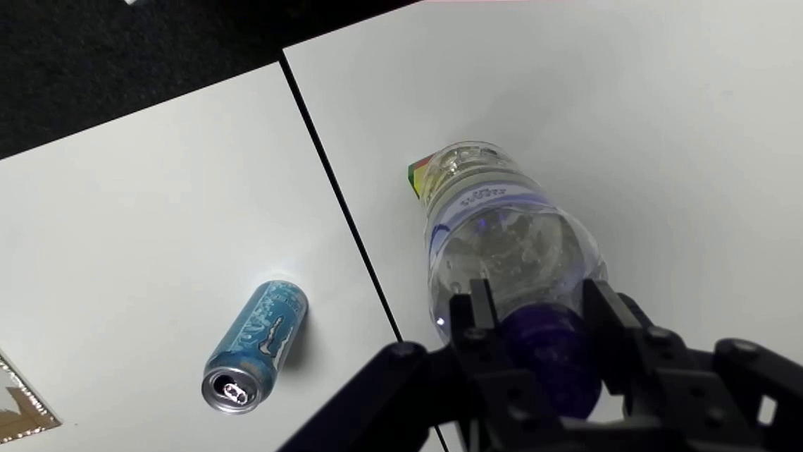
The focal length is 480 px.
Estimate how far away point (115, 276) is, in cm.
57.1
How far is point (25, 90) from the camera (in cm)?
116.2
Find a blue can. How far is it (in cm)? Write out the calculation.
Pixel: (260, 341)
Edge pixels: (228, 330), (283, 364)
Size in the image = √((283 − 228)² + (364 − 330)²) = 65 px
Physical size ≈ 6.3 cm
Distance = focal length × physical size ÷ size in the image = 480 × 6.3 ÷ 65 = 46.5 cm
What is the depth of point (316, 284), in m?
0.586
